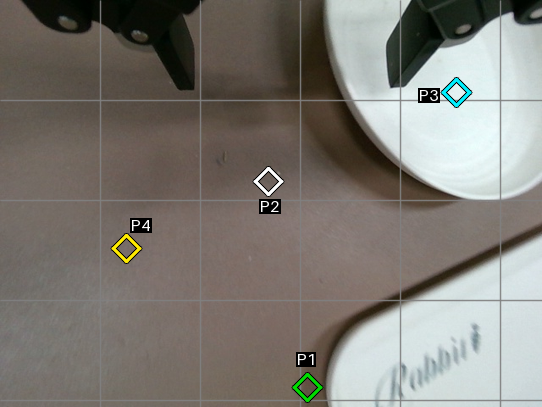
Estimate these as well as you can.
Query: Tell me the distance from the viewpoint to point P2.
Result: 174 mm.
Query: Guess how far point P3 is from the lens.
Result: 222 mm.
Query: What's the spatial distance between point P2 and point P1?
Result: 107 mm.
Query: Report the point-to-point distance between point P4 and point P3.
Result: 228 mm.
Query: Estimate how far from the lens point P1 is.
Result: 164 mm.
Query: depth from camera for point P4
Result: 146 mm.
